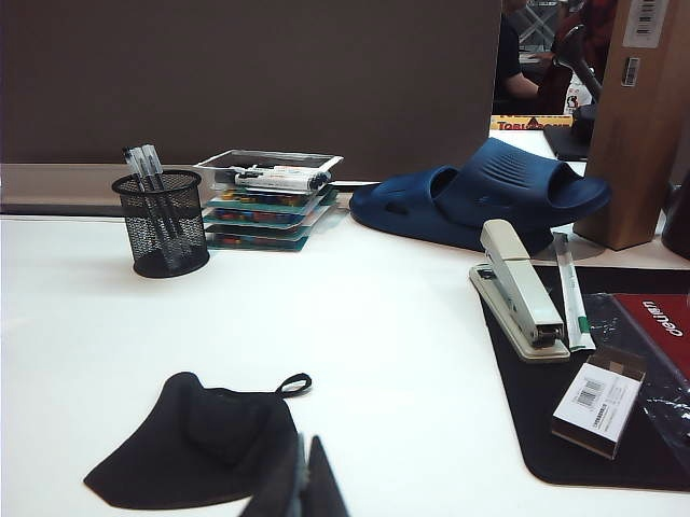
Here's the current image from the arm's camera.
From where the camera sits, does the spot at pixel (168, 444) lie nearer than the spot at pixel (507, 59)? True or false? True.
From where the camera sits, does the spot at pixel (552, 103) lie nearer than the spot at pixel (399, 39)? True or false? False.
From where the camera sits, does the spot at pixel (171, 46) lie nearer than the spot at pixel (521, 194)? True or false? False.
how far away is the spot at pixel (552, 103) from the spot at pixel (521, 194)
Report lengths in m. 1.247 metres.
